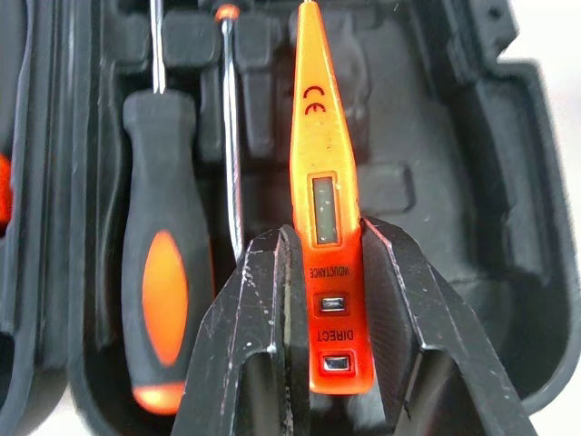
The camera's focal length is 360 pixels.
Question: Looking at this photo, is point <357, 382> or point <471, 178> farther from where the picture was taken? Answer in JSON.
Answer: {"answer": "point <471, 178>"}

Question: Estimate how far from the lens the slim orange tester screwdriver near <320, 182> is. Give it in cm. Answer in JSON.
Answer: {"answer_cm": 9.5}

Question: Who's farther from the camera here, point <24, 350> or point <127, 58>? Answer in JSON.
Answer: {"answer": "point <127, 58>"}

Question: What's the range from the camera to point <365, 296> (cm)? Answer in JSON.
Answer: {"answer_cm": 9.0}

Question: How far does point <127, 58> sit from the slim orange tester screwdriver near <320, 182> (cm)? Answer in JSON.
Answer: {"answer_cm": 7.1}

Question: How far away does point <122, 269> sit from the point where this was shot (cm)? Answer in JSON.
Answer: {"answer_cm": 9.4}

